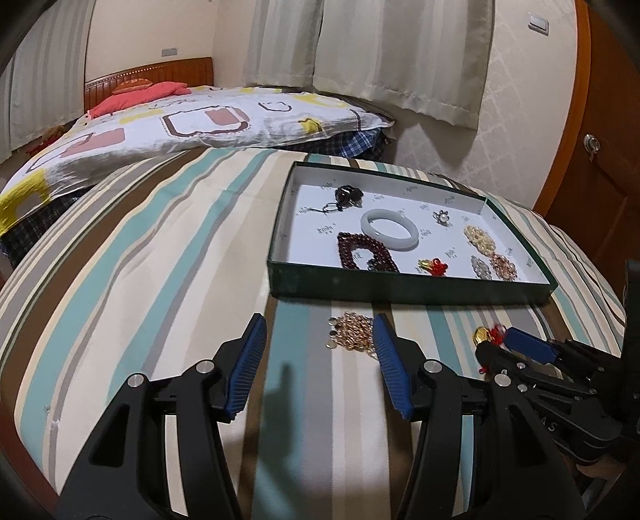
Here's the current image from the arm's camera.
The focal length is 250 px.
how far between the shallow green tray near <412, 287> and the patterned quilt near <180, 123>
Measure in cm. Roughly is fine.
70 cm

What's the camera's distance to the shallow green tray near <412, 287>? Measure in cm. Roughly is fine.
18 cm

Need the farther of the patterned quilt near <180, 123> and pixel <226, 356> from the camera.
the patterned quilt near <180, 123>

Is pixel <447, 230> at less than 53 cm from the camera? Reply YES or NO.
YES

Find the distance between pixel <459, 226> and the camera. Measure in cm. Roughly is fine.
32 cm

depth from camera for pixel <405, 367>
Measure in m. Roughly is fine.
0.08 m

